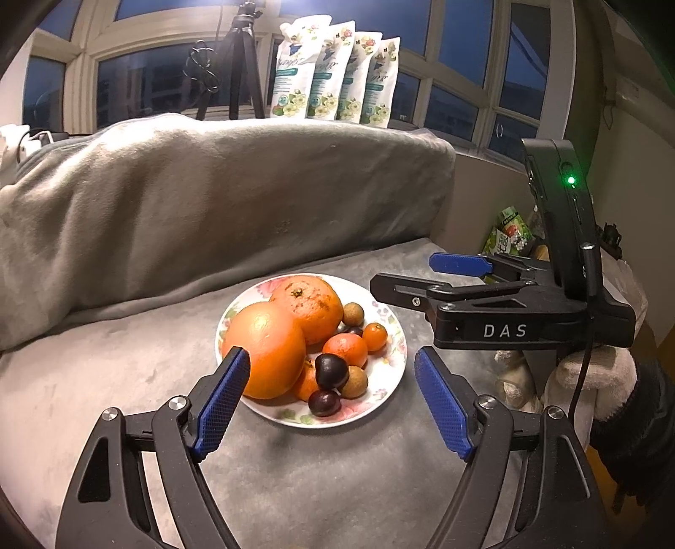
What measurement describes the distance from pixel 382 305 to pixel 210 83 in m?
0.359

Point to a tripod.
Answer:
(249, 61)

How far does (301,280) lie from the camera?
9.72 inches

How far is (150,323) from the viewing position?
9.54 inches

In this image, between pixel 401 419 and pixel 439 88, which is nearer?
pixel 401 419

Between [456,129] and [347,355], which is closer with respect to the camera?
[347,355]

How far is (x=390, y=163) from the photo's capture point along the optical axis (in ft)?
1.128

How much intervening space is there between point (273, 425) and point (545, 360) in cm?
20.9

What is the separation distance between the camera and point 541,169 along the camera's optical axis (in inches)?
3.40

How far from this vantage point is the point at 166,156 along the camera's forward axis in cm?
19.4

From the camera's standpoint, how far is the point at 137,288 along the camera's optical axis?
25.3 centimetres

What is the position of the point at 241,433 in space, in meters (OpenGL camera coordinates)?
(-0.074, -0.125, -0.177)

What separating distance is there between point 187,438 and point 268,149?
0.878ft

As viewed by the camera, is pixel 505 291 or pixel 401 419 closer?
pixel 505 291

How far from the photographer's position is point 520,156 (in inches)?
52.81

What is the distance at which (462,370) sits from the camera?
0.247 meters

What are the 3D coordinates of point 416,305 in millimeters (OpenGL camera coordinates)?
(47, -14, -140)

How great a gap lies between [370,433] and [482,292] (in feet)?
0.499

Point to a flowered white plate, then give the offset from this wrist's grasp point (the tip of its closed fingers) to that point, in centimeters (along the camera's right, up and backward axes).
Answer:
(392, 351), offset (5.8, -3.2, -10.5)
